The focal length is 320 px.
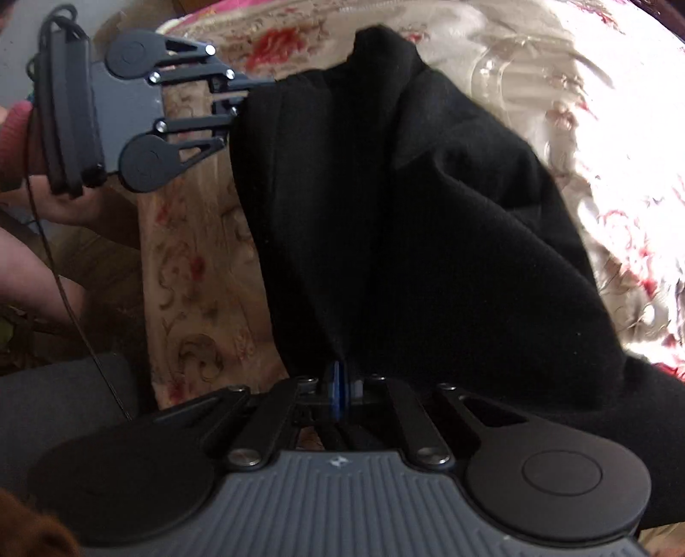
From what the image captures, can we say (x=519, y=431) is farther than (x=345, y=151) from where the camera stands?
No

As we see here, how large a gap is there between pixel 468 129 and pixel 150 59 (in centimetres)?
20.9

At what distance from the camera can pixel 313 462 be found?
0.053m

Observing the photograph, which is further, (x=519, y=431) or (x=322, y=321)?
(x=322, y=321)

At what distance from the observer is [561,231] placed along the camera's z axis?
0.516 ft

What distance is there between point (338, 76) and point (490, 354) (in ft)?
0.724

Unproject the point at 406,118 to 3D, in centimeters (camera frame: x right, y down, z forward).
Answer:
(4.2, -10.2, 17.3)

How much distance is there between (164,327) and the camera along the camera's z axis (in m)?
0.236

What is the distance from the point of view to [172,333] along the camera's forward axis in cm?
23.1

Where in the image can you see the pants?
(407, 214)

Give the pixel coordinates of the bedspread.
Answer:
[600, 128]

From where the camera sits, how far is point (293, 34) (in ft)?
1.069

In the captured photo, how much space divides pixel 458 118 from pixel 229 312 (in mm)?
204

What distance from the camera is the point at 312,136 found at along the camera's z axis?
7.19 inches

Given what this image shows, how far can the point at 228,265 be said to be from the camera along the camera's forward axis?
22.4 centimetres

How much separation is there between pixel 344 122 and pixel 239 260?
0.121 metres

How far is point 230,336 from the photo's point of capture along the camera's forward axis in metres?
0.210

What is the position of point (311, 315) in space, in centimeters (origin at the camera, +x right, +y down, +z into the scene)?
(-1.2, 1.4, 14.7)

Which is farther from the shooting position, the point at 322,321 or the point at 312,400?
the point at 322,321
